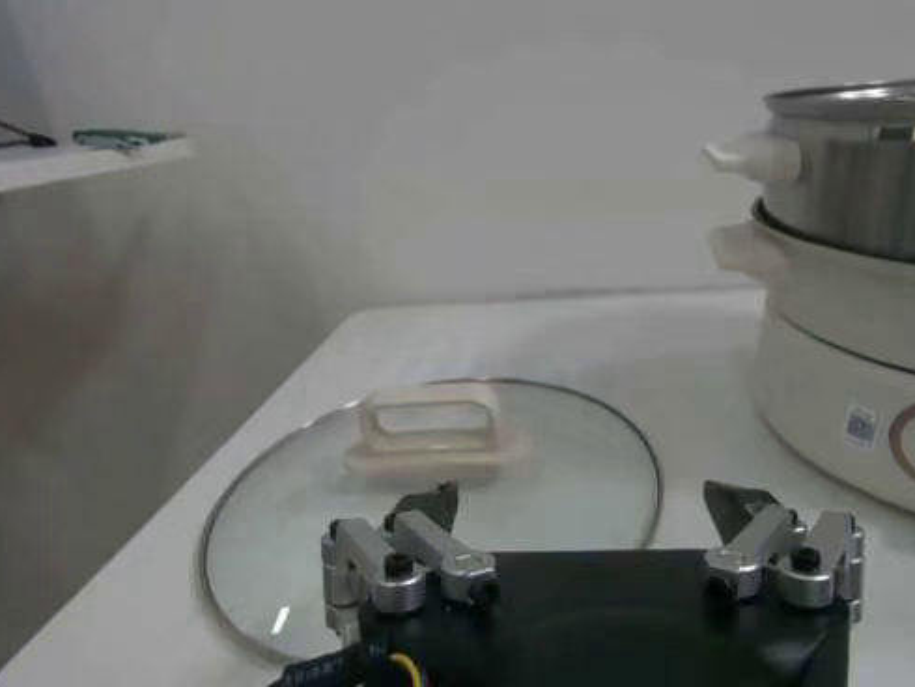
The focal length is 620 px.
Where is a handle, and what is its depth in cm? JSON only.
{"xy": [751, 254], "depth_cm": 36.9}
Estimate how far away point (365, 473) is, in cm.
41.4
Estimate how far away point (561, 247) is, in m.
0.703
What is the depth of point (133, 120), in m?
0.678
